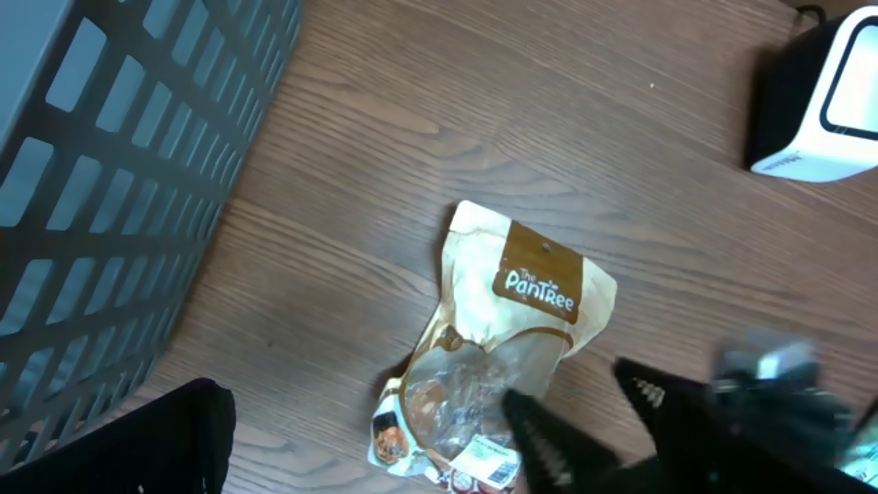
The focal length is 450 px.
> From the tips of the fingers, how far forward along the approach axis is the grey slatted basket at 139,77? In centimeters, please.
10.0
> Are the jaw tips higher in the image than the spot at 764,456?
yes
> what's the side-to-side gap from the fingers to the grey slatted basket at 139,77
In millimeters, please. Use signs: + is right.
-109
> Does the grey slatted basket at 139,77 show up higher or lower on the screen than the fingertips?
higher
